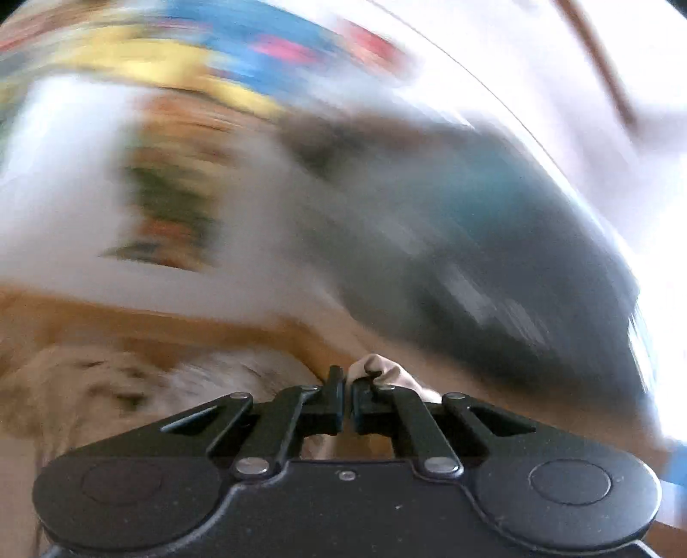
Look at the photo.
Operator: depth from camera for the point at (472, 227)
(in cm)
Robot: approximately 29.9 centimetres
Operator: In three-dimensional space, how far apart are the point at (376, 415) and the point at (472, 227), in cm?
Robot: approximately 25.7 centimetres
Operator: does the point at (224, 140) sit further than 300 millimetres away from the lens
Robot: yes
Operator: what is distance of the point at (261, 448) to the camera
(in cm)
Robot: approximately 6.1 centimetres
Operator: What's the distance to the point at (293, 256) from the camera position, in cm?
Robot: approximately 74.4 centimetres
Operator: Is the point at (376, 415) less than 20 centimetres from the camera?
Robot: yes
